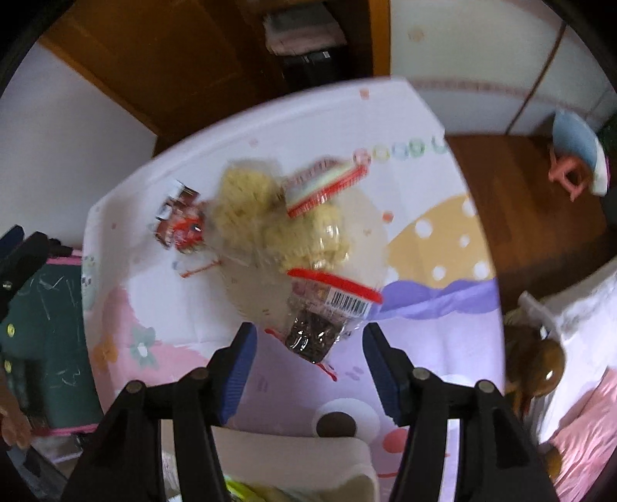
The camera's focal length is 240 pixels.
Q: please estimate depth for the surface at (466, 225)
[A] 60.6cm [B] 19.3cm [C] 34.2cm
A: [B]
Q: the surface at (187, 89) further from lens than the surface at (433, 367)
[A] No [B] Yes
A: [B]
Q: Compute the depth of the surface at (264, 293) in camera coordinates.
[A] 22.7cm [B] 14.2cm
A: [A]
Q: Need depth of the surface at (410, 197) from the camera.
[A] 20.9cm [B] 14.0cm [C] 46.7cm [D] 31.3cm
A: [A]
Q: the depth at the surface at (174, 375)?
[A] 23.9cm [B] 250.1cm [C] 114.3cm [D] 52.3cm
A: [A]
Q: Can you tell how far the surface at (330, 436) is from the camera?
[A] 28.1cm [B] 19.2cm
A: [B]
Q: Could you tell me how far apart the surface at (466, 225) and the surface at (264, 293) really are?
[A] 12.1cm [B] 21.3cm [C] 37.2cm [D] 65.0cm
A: [B]
